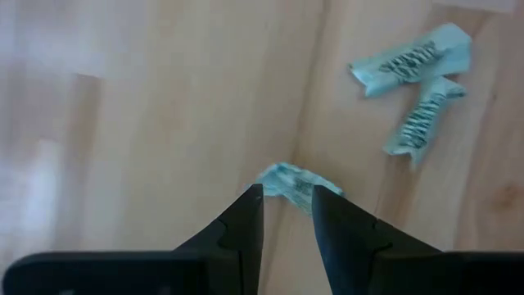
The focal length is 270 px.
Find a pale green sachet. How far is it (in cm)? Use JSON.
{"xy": [435, 56], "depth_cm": 14.3}
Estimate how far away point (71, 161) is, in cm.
19.0
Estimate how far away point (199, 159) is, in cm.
17.3
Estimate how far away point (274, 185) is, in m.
0.16
